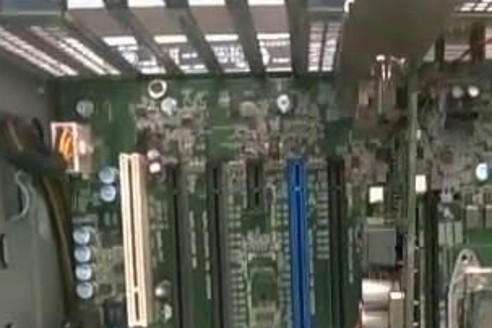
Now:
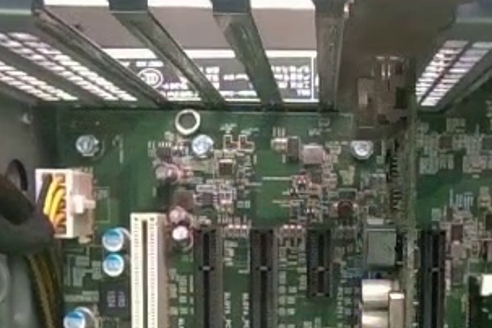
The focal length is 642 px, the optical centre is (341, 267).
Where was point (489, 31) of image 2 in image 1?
[332, 15]
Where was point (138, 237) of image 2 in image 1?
[125, 172]
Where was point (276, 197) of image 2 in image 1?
[224, 141]
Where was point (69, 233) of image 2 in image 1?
[76, 168]
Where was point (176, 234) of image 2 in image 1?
[152, 169]
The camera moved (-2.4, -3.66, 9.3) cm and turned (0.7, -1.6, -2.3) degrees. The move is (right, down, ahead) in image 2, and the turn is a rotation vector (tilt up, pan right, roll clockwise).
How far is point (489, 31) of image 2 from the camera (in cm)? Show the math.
Same point in image 1: (332, 15)
Lens distortion: small
Corrected for the turn = (332, 15) rotated by (-0.7, 1.6, 2.3) degrees = (360, 24)
Shift in x = 360 - 489 = -129 px
Pixels from centre = 360 - 341 = 19 px
Depth = (focal length * move right - pixels from centre * move ahead) / shift = (642 * (-2.4) - 19 * 9.3) / (-129) = (-1540.8 - 176.7) / (-129) = -1717.5 / (-129) = 13.3 cm
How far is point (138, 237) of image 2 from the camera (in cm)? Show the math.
Same point in image 1: (125, 172)
Lens distortion: small
Corrected for the turn = (125, 172) rotated by (-0.7, 1.6, 2.3) degrees = (149, 173)
Shift in y = 173 - 237 = -64 px
Pixels from centre = 173 - 267 = -94 px
Depth = (focal length * move down - pixels from centre * move ahead) / shift = (642 * (-3.66) - (-94) * 9.3) / (-64) = (-2349.72 - (-874.2)) / (-64) = -1475.52 / (-64) = 23.1 cm
